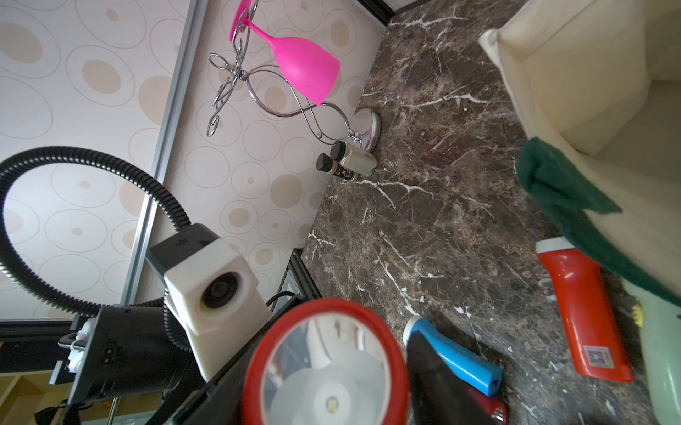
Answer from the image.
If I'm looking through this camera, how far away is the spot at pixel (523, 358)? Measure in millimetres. The depth is 269 mm.
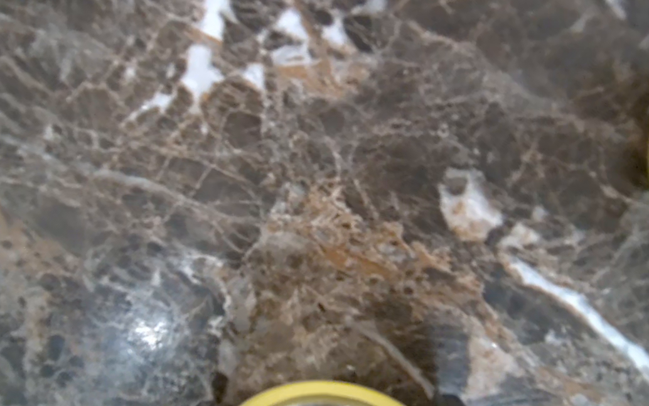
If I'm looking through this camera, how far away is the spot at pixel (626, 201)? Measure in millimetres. The depth is 100 mm.
